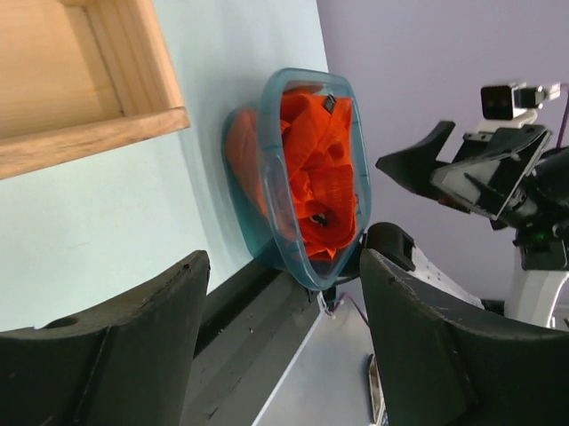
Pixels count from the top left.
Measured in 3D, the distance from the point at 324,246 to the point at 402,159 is one hundred forty-five millimetres.
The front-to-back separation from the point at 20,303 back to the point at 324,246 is two hundred fifty-six millimetres.
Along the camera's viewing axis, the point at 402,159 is four hundred twenty millimetres out.
